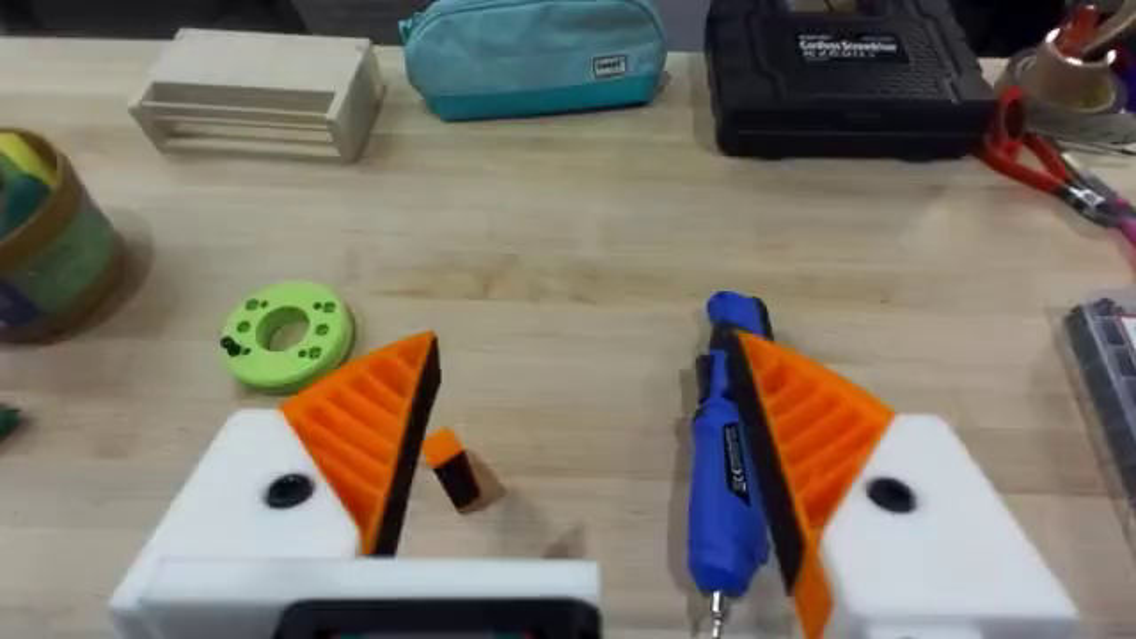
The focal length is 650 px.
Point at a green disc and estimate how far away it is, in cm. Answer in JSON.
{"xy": [274, 366], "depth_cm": 44.9}
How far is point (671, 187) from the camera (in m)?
0.565
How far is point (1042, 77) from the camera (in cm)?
58.1
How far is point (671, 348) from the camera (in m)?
0.479
